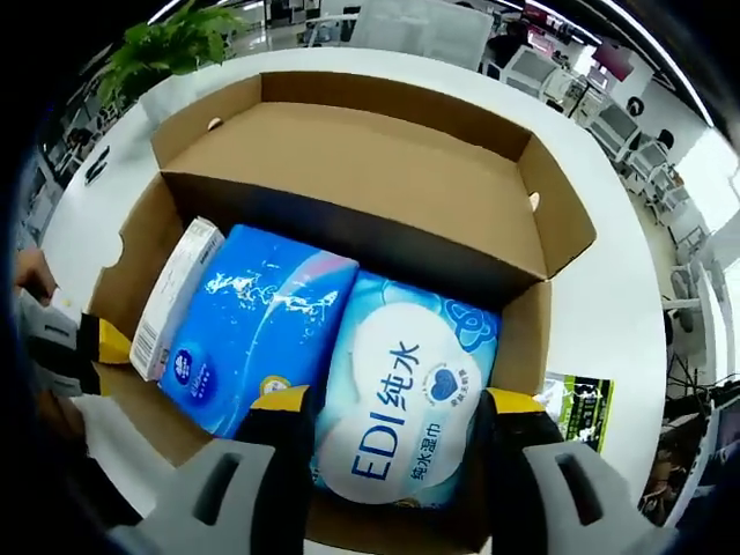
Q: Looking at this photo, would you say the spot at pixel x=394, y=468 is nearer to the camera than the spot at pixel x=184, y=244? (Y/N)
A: Y.
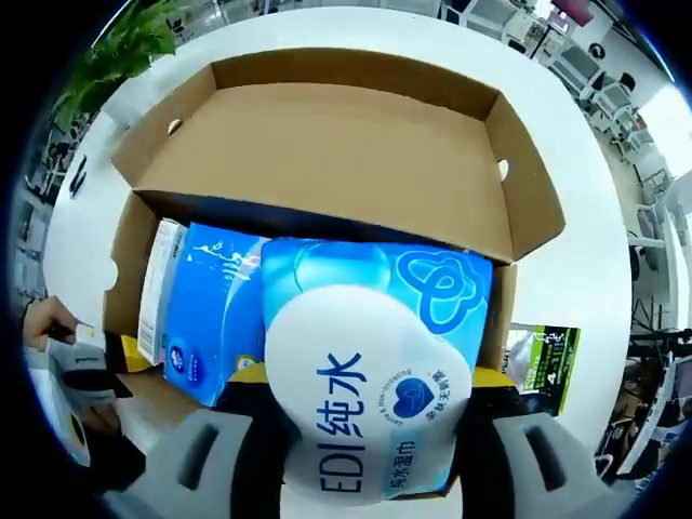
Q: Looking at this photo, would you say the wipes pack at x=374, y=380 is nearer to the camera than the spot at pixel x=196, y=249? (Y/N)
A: Y.
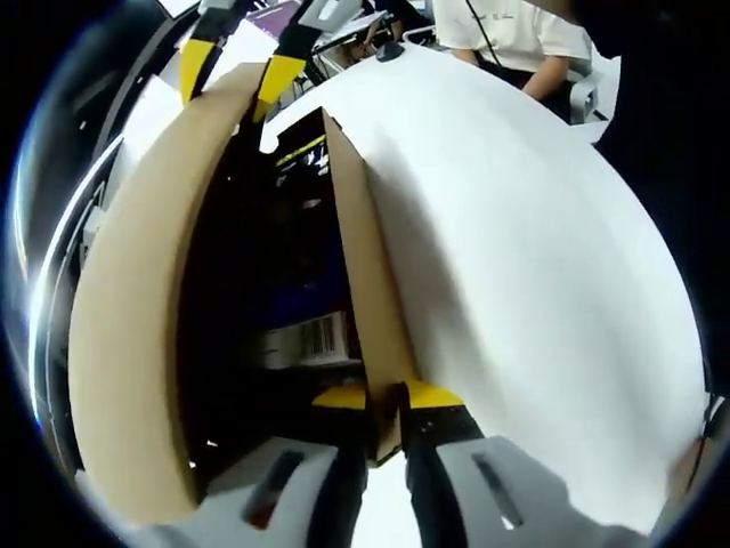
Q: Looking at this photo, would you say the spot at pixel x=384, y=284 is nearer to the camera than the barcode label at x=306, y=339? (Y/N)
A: N.
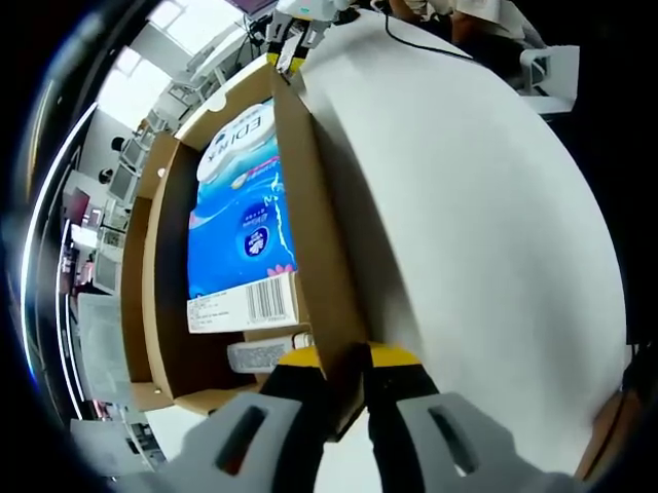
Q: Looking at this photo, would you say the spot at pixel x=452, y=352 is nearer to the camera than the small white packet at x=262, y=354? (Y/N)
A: Y.
